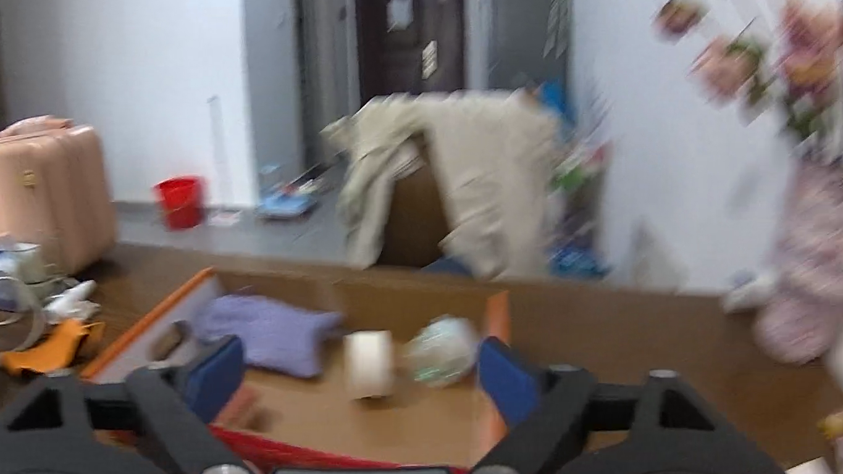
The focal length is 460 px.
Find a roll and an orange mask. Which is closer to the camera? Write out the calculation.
Roll: at (371, 364), depth ≈ 37.6 cm
Orange mask: at (53, 345), depth ≈ 44.8 cm
Comparison: 37.6 < 44.8
Closer to the camera: roll
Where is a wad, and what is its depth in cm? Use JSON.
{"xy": [439, 352], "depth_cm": 40.0}
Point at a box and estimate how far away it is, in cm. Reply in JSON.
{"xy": [498, 321], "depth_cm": 39.2}
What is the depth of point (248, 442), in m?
0.28
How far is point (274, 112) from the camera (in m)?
3.09
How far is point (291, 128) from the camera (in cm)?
341.0
